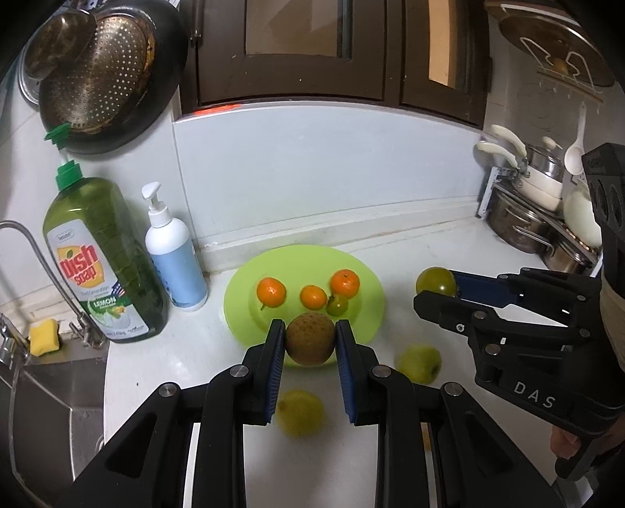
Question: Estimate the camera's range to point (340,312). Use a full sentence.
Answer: Point (340,312) sits 0.31 m from the camera.

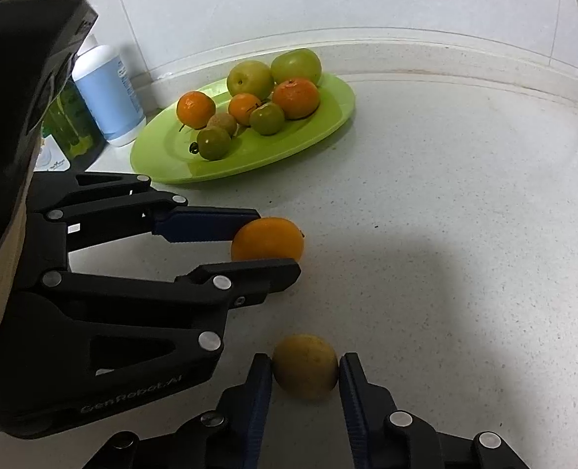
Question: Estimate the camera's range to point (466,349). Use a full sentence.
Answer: Point (466,349) sits 0.12 m from the camera.

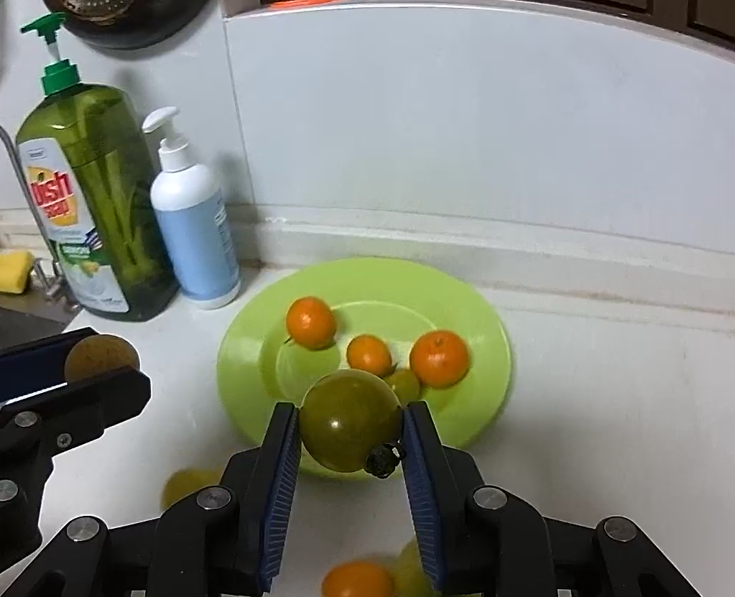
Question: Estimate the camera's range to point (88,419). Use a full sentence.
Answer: Point (88,419) sits 0.11 m from the camera.

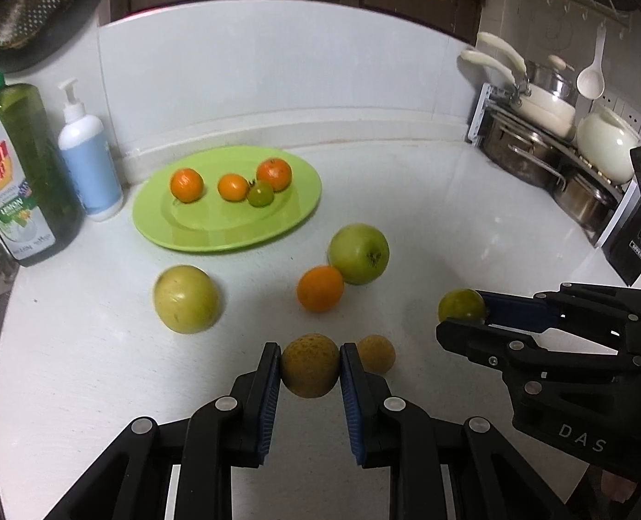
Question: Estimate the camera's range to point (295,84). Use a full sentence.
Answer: Point (295,84) sits 0.38 m from the camera.

